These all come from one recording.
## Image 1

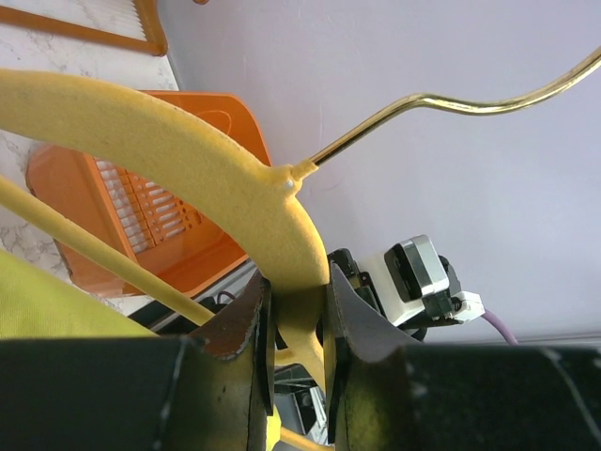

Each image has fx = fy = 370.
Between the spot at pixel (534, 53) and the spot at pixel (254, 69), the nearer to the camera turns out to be the spot at pixel (534, 53).
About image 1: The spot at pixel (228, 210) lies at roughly 10.3 centimeters from the camera.
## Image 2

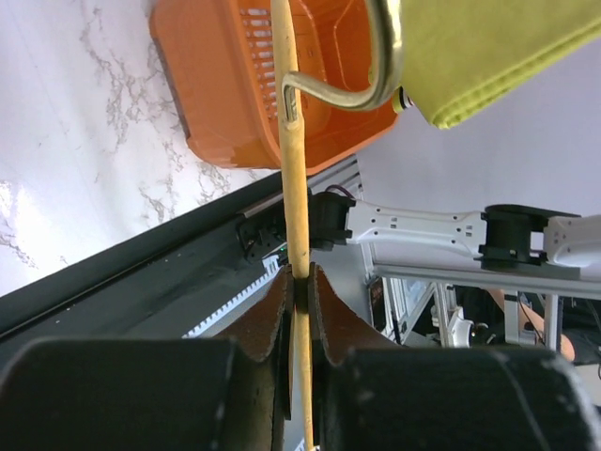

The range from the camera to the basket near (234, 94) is 39.1 centimeters.
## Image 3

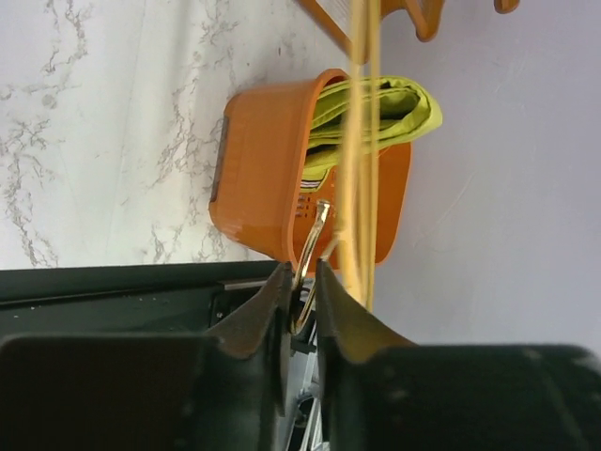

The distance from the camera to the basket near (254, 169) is 48.0 centimeters.
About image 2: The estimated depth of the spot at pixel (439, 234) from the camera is 52.3 centimeters.
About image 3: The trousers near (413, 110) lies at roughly 43.6 centimeters from the camera.
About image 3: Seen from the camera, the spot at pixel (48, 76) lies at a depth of 35.0 centimeters.
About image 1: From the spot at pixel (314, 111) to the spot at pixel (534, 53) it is 39.8 centimeters.
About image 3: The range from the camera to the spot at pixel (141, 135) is 43.9 centimeters.
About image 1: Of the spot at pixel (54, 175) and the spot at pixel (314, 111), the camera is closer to the spot at pixel (54, 175).
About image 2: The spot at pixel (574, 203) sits 65.8 centimeters from the camera.
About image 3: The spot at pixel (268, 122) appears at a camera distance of 47.0 centimeters.
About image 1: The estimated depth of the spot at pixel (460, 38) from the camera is 63.2 centimeters.
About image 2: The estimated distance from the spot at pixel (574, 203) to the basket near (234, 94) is 62.8 centimeters.
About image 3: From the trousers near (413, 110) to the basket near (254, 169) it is 21.0 centimeters.
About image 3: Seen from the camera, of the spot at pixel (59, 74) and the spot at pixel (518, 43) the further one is the spot at pixel (518, 43).
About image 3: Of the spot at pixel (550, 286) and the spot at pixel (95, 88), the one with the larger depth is the spot at pixel (550, 286).
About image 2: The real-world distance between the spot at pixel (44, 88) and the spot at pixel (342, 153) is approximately 34.7 centimeters.
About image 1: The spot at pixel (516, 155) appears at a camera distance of 64.9 centimeters.
